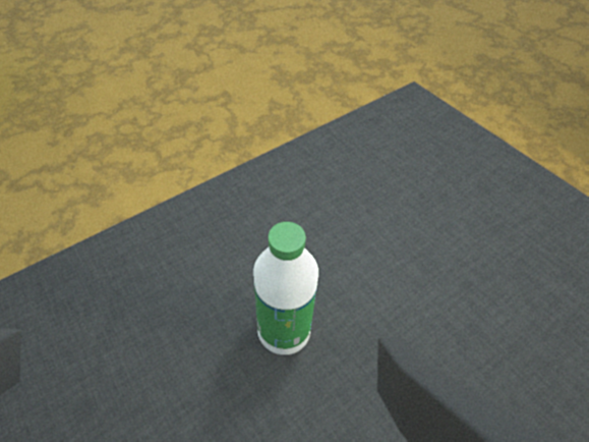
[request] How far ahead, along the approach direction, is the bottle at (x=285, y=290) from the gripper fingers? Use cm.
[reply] approx. 25.2 centimeters
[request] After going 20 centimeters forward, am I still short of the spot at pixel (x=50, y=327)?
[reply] yes
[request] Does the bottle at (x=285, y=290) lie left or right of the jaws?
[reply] right
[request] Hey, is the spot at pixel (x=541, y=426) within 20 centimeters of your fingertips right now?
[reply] no
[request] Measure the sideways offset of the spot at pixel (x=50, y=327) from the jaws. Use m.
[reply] left: 0.226 meters
